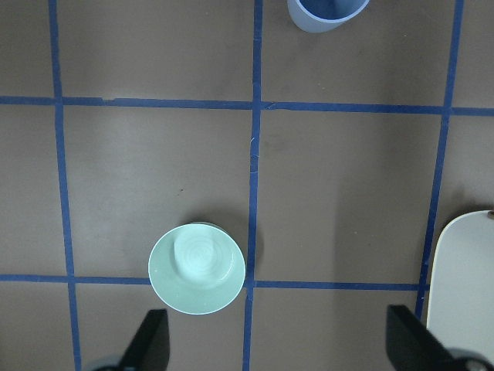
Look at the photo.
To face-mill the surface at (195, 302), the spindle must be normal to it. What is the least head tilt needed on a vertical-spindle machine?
~75 deg

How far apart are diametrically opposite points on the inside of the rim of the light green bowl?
~10.8 cm

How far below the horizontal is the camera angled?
~78 deg

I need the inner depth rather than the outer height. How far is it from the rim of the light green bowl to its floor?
~4.3 cm

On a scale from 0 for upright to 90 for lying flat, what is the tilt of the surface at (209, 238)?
~83 deg

